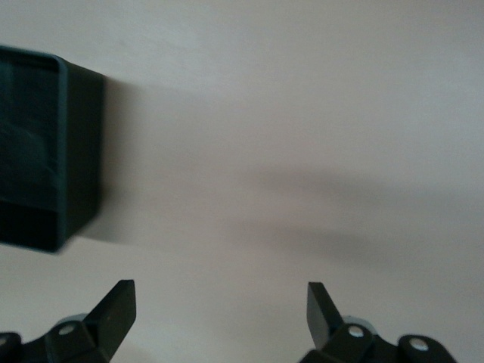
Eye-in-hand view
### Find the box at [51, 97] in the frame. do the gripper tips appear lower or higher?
lower

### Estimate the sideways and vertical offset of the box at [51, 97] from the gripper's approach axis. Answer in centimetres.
left: 26, up: 15

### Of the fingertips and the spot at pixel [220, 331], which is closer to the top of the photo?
the fingertips

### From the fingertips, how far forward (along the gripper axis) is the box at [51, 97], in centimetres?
28

